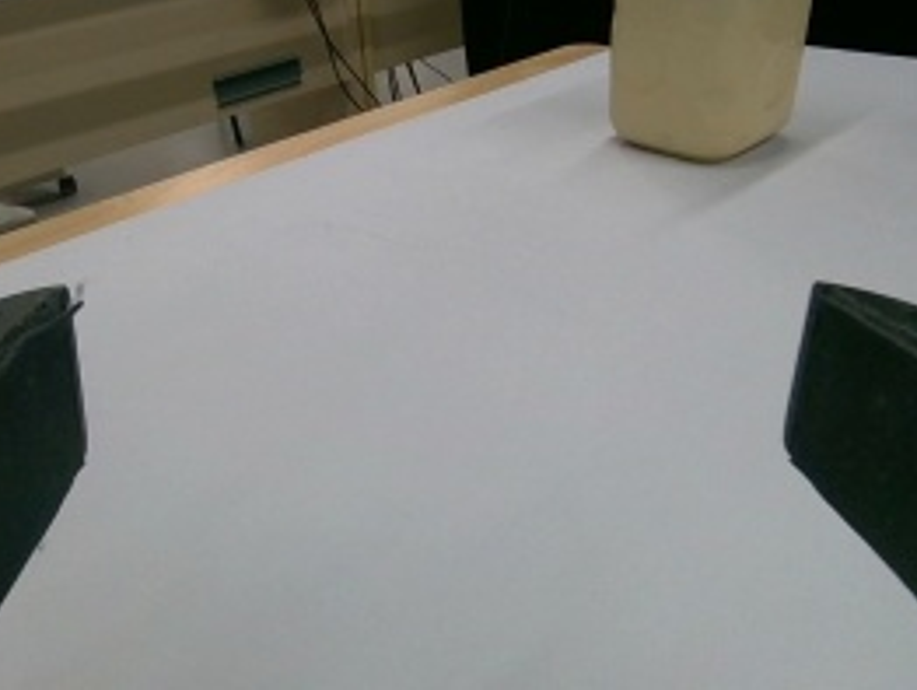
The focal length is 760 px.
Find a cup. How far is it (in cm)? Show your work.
Pixel: (712, 40)
Edge pixels: (610, 45), (803, 45)
Span in the image = 803 - 610 = 193 px
Actual span: about 9.9 cm
Distance = focal length * actual span / span in the image = 760 * 9.9 / 193 = 39.0 cm
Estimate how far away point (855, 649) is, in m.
0.172
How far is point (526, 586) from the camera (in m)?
0.196
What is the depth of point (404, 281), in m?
0.341
